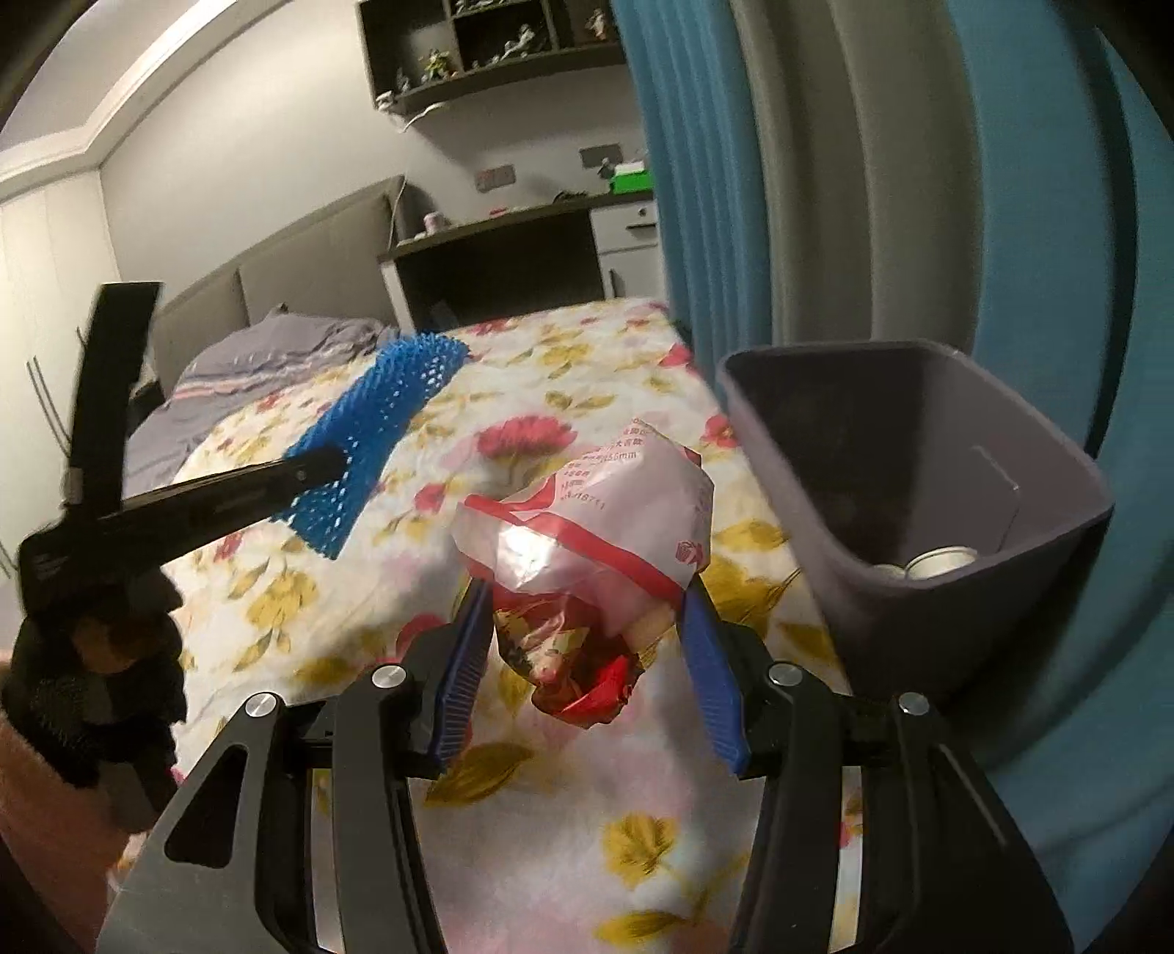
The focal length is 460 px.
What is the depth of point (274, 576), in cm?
26.9
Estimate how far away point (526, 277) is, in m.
1.556
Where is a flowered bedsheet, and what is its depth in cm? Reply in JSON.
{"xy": [613, 836], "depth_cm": 12.2}
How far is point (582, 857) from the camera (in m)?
0.117
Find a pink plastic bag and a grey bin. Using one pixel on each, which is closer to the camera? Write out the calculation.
Pink plastic bag: pixel (588, 558), depth ≈ 10.3 cm
Grey bin: pixel (886, 452), depth ≈ 35.5 cm
Compare the depths: 10.3 < 35.5
Closer to the camera: pink plastic bag
